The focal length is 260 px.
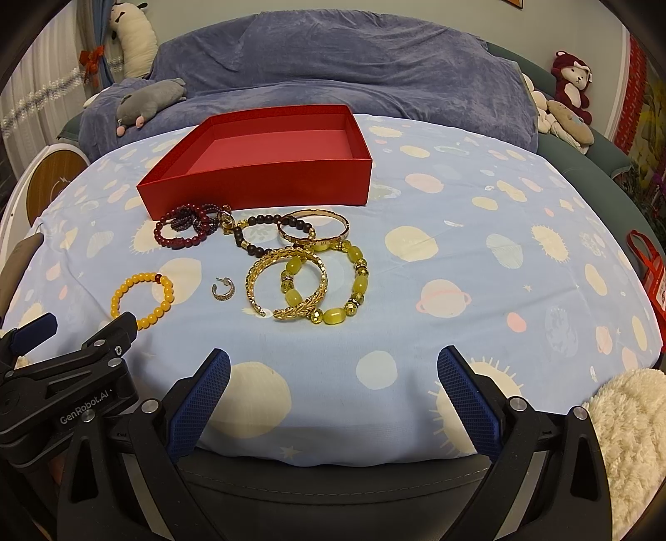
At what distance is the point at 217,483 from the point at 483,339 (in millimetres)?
187

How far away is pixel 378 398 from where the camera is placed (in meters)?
0.133

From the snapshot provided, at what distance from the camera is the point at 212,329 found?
0.515 ft

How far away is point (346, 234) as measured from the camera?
0.694ft

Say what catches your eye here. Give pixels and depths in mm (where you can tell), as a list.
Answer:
- black bead bracelet (254, 234)
- rumpled blue blanket (341, 62): 927 mm

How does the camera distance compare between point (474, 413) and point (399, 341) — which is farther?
point (399, 341)

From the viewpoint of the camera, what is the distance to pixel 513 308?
170mm

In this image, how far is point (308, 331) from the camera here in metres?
0.159

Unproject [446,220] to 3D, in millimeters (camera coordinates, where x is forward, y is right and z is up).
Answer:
(236, 112, 60)

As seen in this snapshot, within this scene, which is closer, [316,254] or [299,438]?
[299,438]

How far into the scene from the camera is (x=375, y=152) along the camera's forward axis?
33.3 centimetres

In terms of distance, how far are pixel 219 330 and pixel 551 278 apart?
298mm

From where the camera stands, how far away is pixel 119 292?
6.61 inches

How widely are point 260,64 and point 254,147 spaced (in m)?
1.115

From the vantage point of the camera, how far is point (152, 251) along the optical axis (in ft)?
0.666

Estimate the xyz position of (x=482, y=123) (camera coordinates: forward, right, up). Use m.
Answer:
(0.792, 0.613, 0.651)

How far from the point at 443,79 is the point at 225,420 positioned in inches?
57.09
